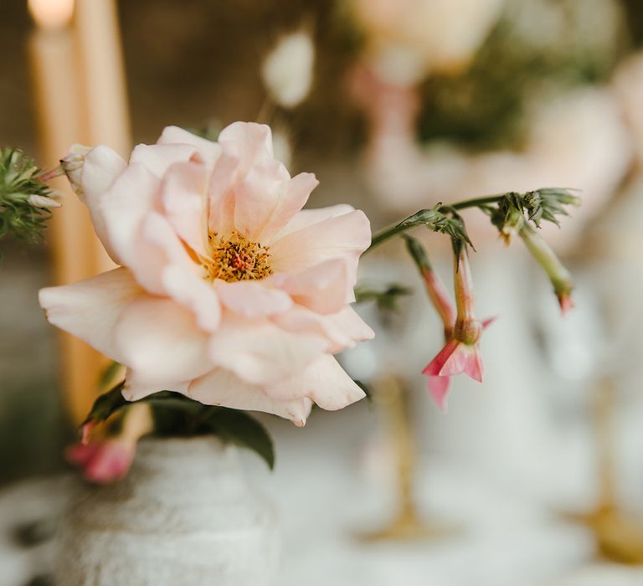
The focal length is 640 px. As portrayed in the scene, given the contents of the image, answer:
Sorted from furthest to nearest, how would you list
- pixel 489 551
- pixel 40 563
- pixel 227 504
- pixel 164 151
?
pixel 489 551, pixel 40 563, pixel 227 504, pixel 164 151

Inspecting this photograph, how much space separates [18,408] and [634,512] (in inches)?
21.6

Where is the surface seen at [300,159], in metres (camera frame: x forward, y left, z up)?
(0.72, 0.02, 0.15)

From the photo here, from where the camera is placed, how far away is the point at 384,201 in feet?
2.37

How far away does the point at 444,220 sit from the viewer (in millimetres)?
216

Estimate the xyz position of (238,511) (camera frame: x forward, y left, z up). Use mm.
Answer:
(270, 35, -92)

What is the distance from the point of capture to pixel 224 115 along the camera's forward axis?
687 mm

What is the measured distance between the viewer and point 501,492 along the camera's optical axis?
0.64 meters

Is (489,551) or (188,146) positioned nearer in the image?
(188,146)

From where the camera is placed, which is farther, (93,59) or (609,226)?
(609,226)

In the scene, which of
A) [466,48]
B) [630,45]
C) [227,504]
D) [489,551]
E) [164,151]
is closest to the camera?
[164,151]

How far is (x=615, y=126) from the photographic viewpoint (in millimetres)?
720

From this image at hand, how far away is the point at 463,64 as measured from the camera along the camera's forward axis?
67 cm

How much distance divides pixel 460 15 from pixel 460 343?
0.50m

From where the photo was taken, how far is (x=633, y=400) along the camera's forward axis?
787mm

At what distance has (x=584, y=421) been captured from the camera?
798 millimetres

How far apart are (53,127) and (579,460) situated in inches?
24.9

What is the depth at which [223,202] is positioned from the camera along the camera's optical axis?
0.22 meters

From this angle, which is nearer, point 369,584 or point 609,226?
point 369,584

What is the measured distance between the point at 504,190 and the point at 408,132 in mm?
136

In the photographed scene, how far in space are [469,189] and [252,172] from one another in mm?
457

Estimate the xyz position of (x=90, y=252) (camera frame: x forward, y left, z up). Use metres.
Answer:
(0.44, 0.16, 0.03)

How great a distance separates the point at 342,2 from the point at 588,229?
0.39 metres
